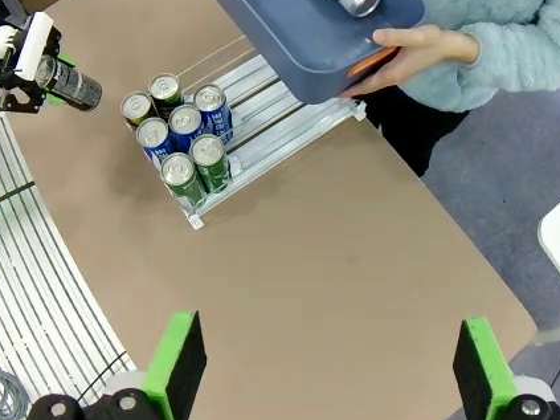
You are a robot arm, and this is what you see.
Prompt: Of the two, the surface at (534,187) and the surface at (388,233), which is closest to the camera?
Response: The surface at (388,233)

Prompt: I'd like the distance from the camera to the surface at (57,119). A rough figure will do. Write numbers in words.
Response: Eighty-nine centimetres

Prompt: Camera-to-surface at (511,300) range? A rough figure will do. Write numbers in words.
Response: Seventy-seven centimetres

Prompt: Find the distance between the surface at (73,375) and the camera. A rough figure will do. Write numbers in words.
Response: Eighty-seven centimetres

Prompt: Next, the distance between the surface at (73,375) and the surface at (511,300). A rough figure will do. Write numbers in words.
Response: Eighty-six centimetres

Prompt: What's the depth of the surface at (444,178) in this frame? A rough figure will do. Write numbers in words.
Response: One hundred seventy-nine centimetres

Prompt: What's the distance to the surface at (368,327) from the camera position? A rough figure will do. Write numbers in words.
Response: Seventy-six centimetres

